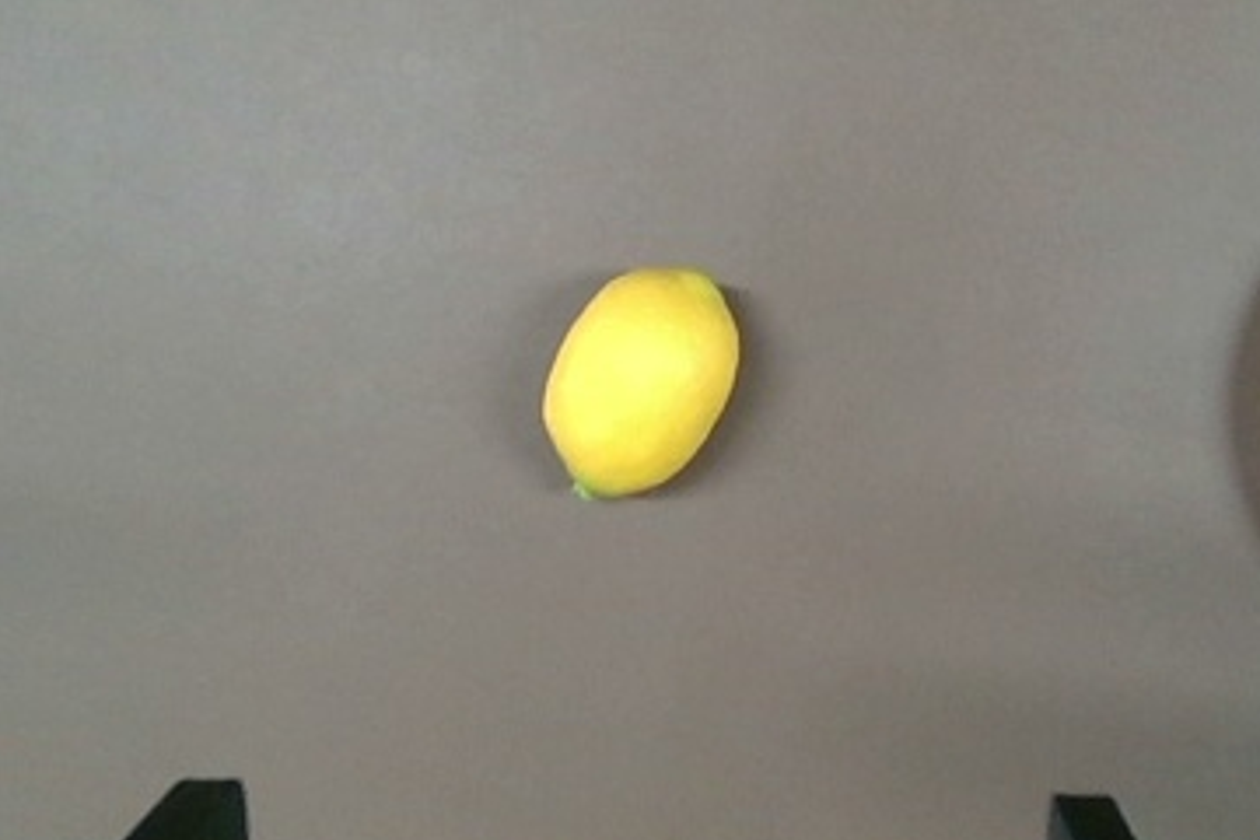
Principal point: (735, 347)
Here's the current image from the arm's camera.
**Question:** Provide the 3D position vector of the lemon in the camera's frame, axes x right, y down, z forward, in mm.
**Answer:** (-32, 10, 465)

